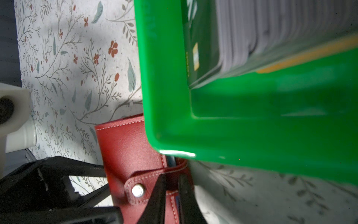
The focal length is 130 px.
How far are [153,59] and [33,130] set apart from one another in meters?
0.470

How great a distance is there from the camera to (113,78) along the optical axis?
0.144 m

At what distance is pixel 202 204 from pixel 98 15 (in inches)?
8.31

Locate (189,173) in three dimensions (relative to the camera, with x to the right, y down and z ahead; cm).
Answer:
(1.2, 4.6, 9.6)

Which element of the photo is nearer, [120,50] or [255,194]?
[255,194]

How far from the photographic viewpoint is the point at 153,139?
0.063m

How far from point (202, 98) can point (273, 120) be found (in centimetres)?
4.0

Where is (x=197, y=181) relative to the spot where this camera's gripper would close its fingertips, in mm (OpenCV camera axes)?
(20, 2, 4)

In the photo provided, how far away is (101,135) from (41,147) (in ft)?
1.200

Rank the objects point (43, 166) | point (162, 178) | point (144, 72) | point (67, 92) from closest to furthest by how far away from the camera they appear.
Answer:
1. point (144, 72)
2. point (162, 178)
3. point (43, 166)
4. point (67, 92)

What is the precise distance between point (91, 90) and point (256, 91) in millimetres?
186

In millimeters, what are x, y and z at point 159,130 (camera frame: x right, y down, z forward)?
(-7, 11, 66)

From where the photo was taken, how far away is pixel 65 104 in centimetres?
22.1

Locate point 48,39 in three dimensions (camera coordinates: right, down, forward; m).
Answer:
(-0.234, -0.124, 0.236)

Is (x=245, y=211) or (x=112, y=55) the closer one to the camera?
(x=245, y=211)

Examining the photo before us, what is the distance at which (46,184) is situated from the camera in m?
0.122

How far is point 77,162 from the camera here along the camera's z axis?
0.132 meters

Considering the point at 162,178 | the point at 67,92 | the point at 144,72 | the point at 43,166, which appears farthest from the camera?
the point at 67,92

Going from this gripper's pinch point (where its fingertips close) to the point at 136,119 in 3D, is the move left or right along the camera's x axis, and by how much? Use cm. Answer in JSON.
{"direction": "left", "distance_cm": 2.7}

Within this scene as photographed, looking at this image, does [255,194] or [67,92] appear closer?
[255,194]

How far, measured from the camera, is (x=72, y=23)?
0.182m

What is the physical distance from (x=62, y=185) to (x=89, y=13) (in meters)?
0.187

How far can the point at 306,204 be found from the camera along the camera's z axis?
0.066 metres

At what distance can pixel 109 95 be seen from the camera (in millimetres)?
150

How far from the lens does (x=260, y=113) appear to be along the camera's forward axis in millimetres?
71

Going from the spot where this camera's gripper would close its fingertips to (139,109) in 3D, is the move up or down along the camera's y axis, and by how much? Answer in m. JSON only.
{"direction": "up", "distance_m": 0.050}

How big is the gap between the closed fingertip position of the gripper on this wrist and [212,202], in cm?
3.4
